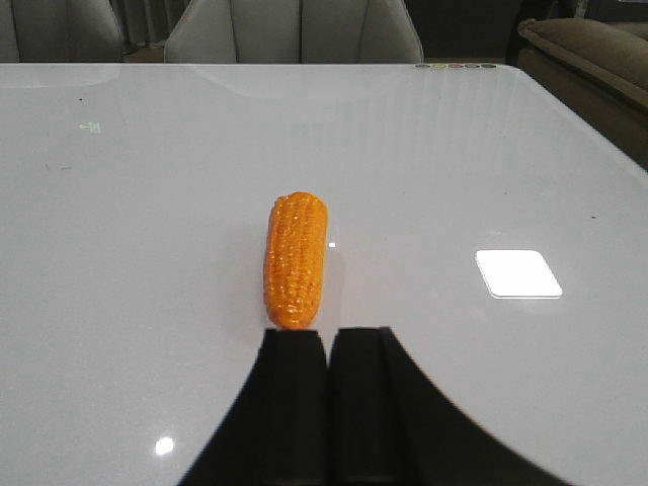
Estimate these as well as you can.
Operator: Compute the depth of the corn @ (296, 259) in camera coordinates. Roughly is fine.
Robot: around 33cm
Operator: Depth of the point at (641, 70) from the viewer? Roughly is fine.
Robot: around 111cm
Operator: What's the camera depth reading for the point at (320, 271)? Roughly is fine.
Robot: around 34cm
